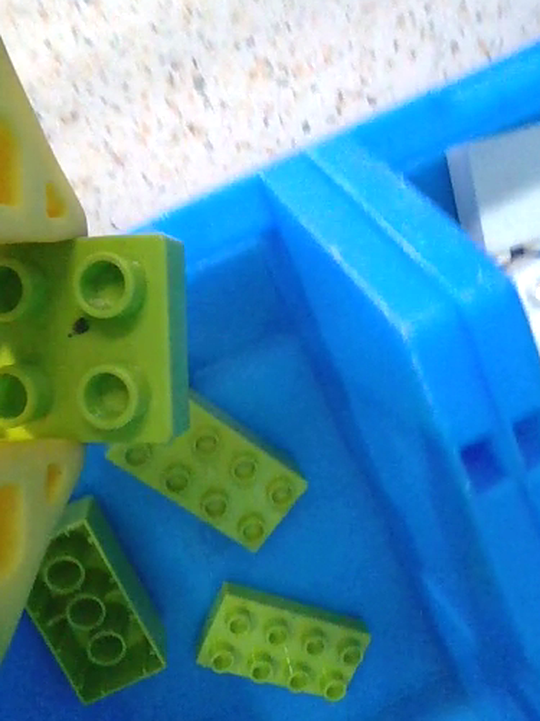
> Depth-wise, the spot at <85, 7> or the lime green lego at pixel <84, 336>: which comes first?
The lime green lego at pixel <84, 336>
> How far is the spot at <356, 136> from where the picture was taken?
Roughly 13.9 cm
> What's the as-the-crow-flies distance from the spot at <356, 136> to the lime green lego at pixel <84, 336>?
Roughly 9.0 cm
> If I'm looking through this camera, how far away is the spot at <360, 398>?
Roughly 15.4 cm
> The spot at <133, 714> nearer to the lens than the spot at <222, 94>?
No
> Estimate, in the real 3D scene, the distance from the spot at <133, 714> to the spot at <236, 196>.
Roughly 20.5 cm
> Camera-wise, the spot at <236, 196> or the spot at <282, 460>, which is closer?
The spot at <236, 196>
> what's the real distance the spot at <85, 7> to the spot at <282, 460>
Roughly 16.5 cm
